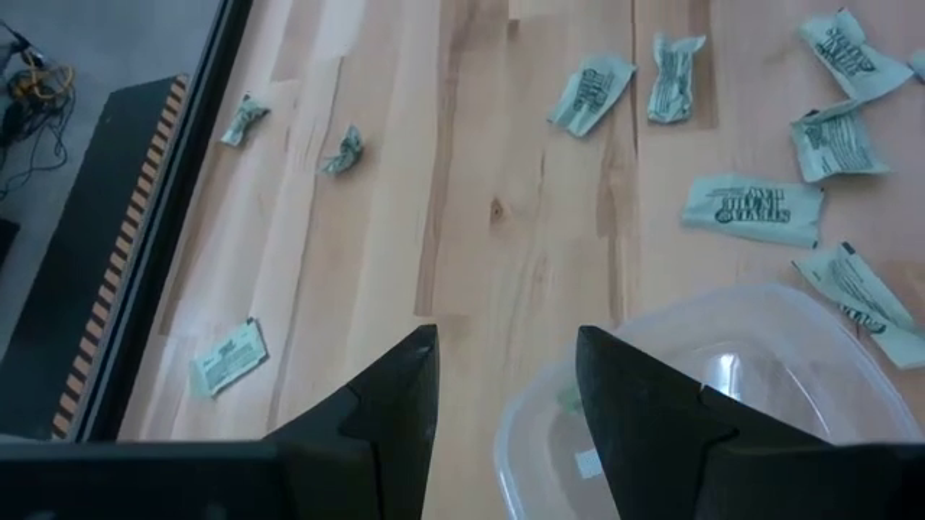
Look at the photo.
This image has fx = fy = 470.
Euclidean distance, fingertips → the pale green paper sweetener packet @ (833, 269)?
approx. 193 mm
